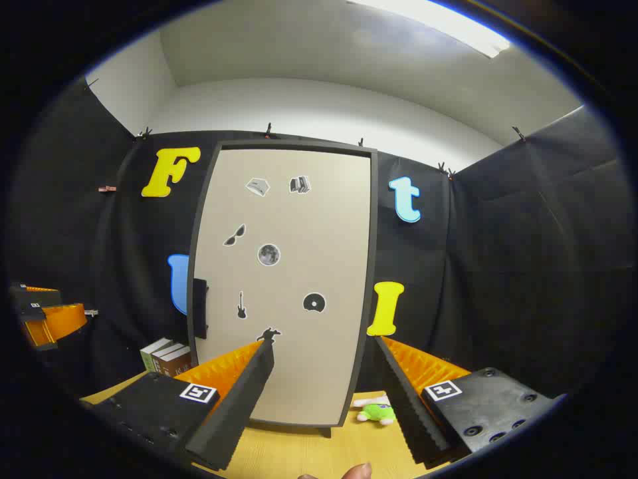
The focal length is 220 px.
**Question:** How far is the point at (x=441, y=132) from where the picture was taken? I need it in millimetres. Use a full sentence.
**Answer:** The point at (x=441, y=132) is at a depth of 1369 millimetres.

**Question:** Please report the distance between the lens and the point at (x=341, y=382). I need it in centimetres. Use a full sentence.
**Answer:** Along the camera's viewing axis, the point at (x=341, y=382) is 38.4 centimetres out.

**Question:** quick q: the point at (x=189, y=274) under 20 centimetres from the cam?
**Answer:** No

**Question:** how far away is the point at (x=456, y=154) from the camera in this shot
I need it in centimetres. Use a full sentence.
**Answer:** The point at (x=456, y=154) appears at a camera distance of 134.0 centimetres.

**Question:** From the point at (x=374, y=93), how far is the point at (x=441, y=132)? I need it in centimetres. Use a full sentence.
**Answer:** The real-world distance between the point at (x=374, y=93) and the point at (x=441, y=132) is approximately 66.9 centimetres.

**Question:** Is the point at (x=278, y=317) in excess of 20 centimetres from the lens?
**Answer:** Yes

